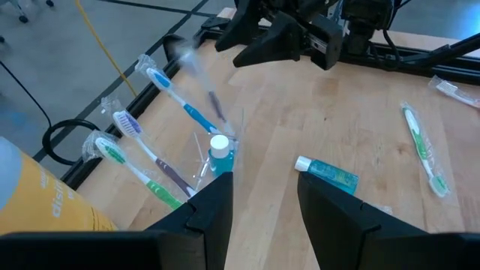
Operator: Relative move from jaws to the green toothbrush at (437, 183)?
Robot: Right 27.6 cm / down 12.8 cm / forward 21.2 cm.
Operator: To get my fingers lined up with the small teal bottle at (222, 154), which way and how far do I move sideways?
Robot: Left 3.5 cm.
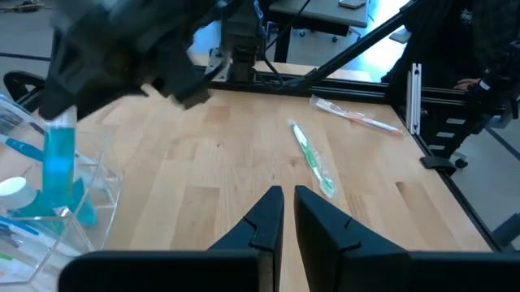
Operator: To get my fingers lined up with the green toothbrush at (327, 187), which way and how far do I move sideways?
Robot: Right 8.9 cm.
